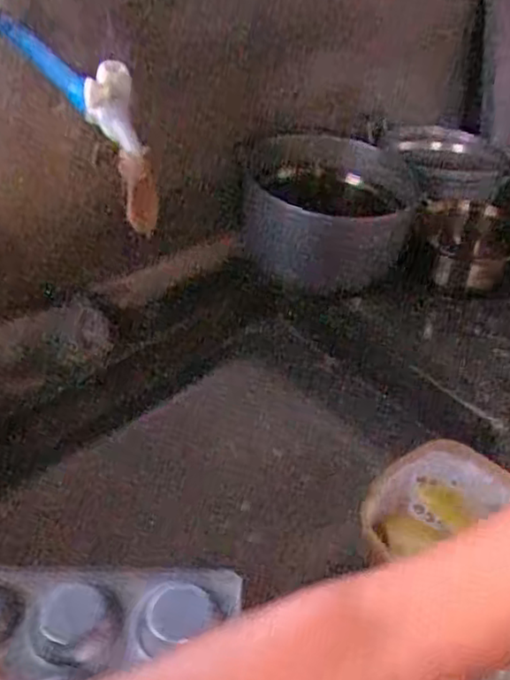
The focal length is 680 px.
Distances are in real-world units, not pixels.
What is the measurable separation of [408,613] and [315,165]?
815mm

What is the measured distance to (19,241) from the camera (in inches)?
35.57

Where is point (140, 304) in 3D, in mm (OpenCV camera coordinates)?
(-158, -47, 976)

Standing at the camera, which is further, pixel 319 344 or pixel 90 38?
pixel 319 344

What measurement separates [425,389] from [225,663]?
24.80 inches

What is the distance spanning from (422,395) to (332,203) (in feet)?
1.24

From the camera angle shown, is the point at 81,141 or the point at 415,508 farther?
the point at 81,141

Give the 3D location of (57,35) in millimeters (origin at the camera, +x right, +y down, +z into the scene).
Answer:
(-225, -348, 843)

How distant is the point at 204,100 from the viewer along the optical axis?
95.9cm

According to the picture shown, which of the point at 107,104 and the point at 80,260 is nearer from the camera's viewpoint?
the point at 107,104

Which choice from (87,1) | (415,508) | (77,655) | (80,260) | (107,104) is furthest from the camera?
(80,260)

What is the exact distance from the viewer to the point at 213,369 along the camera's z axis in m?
1.03

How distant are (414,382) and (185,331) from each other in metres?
0.34

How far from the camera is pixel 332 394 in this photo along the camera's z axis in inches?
39.17

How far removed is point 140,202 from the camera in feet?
2.15

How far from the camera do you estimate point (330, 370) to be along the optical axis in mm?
1001

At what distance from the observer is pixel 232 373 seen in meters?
1.02

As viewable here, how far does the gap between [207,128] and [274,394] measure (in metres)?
0.39

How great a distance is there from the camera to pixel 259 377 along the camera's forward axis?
1.01 meters

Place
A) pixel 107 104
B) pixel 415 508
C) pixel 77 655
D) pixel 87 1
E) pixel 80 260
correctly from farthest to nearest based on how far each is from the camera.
pixel 80 260
pixel 87 1
pixel 415 508
pixel 107 104
pixel 77 655

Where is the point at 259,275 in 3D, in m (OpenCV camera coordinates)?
(0.008, -0.092, 1.010)

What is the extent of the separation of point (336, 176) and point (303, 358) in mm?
293

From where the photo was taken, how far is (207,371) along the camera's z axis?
103.0 cm
